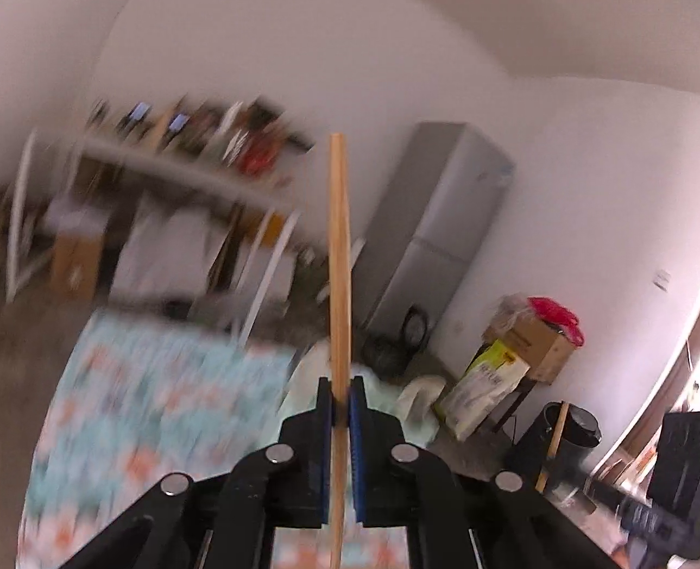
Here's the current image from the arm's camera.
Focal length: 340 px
[request] Work out which of pixel 239,275 and pixel 232,450 is closer to the camera.
[reply] Pixel 232,450.
[request] Estimate depth: pixel 375,113. [cm] Roughly is fine. Say it as you would aloud.
[reply] Two hundred thirty-three centimetres.
[request] Of the two, pixel 412,99 and pixel 231,301, which one is farther back?
[reply] Pixel 412,99.
[request] Tell me the distance between the camera and pixel 316,562. [cm] Roughly is fine. Say it as you would aloud.
[reply] Twenty-six centimetres.
[request] So how far away from us is pixel 491,170 in this picture? [cm] Roughly is fine. Say it as you would aloud.
[reply] Two hundred seventeen centimetres.
[request] Estimate the true distance between pixel 239,275 and pixel 316,562. [cm] Roughly is fine. Say it as you would aloud.
[reply] One hundred seventy-one centimetres.
